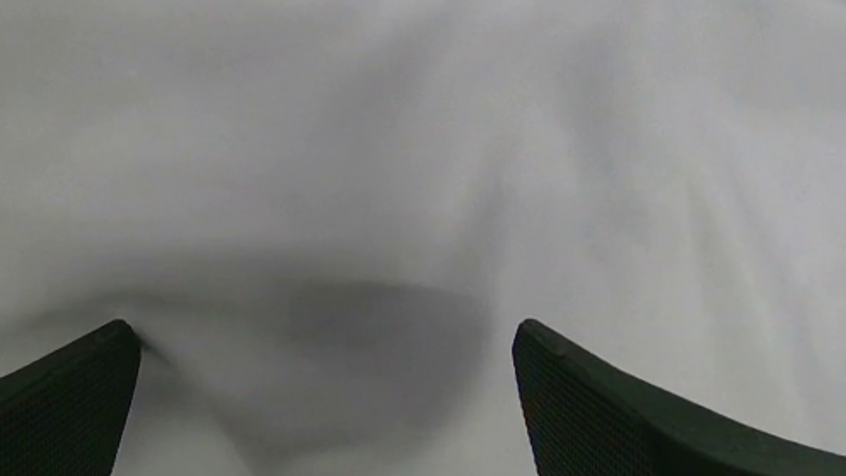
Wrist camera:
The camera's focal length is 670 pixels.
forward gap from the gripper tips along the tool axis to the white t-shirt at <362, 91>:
0.04 m
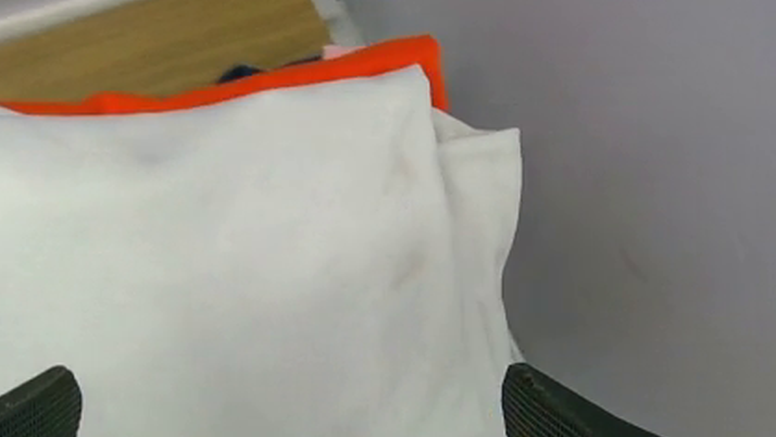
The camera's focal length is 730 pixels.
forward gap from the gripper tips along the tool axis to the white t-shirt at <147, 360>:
0.05 m
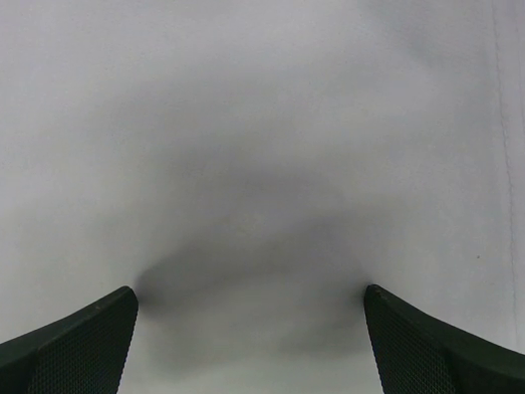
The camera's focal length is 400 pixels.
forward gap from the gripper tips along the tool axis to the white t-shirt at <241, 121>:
0.04 m
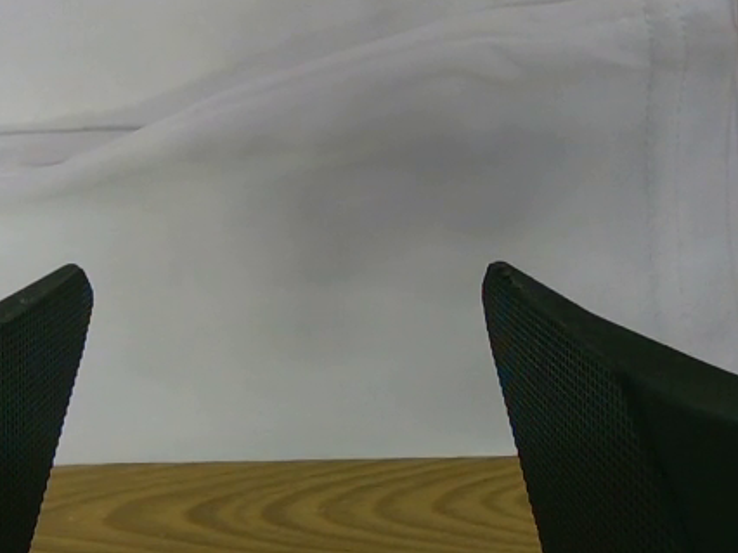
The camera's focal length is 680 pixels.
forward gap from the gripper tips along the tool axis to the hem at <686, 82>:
0.05 m
